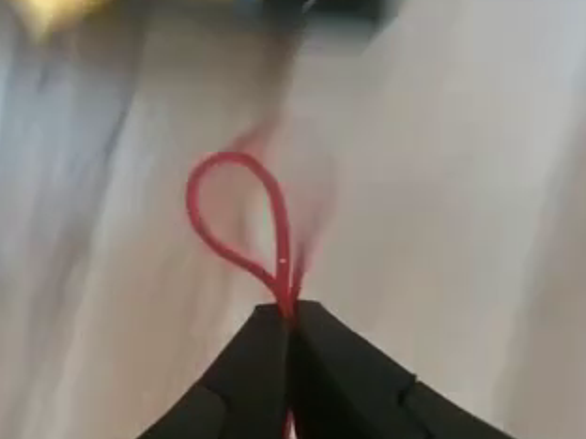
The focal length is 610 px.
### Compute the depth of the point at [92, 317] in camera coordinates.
17.3 centimetres

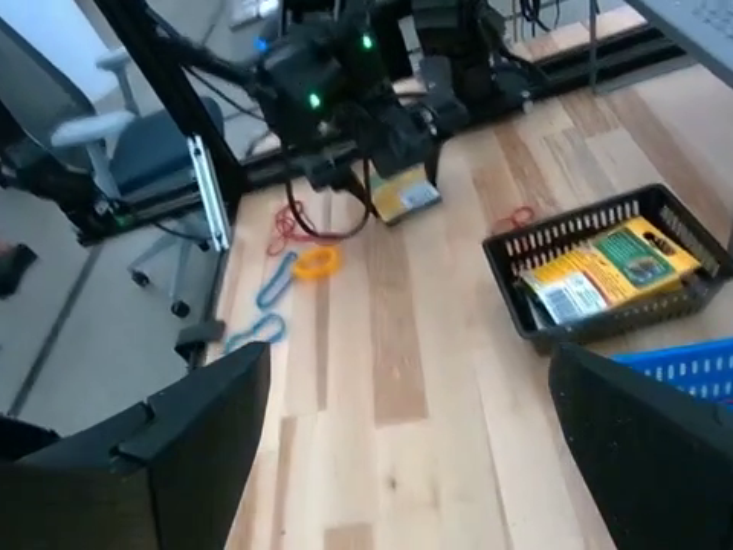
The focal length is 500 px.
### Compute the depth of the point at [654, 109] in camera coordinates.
55.7 centimetres

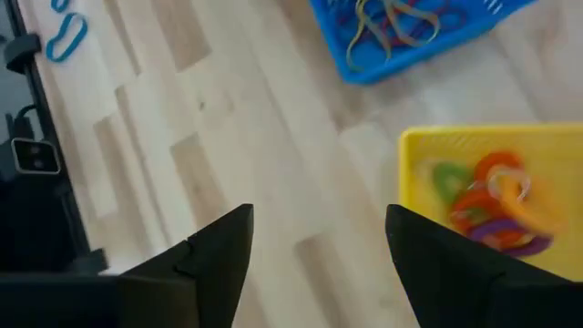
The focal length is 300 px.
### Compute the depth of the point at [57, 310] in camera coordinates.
3.6 centimetres

